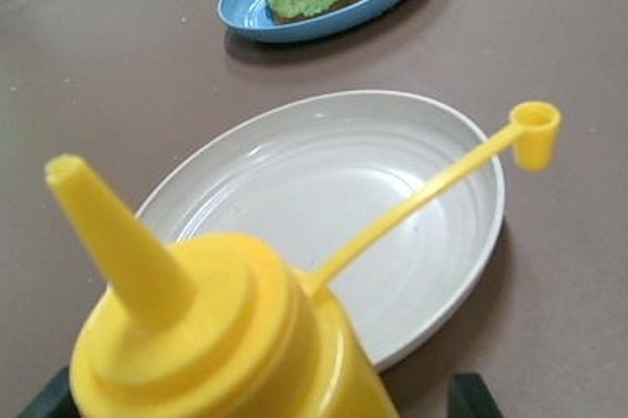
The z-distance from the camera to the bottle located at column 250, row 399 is 9 cm.
